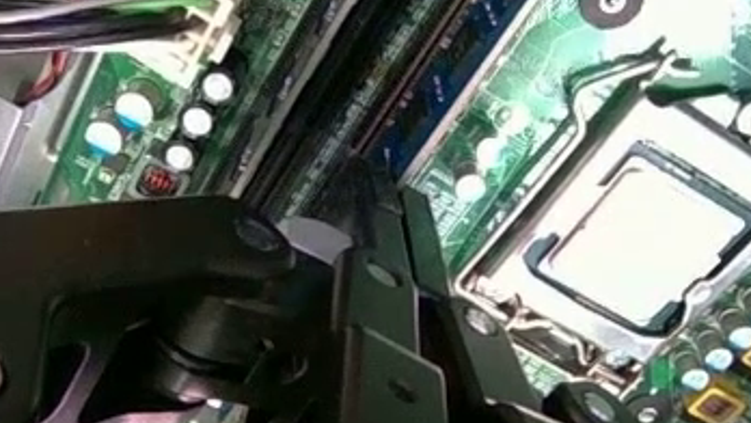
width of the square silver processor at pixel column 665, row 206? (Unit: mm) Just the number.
54
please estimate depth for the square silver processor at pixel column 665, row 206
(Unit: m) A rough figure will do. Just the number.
0.18
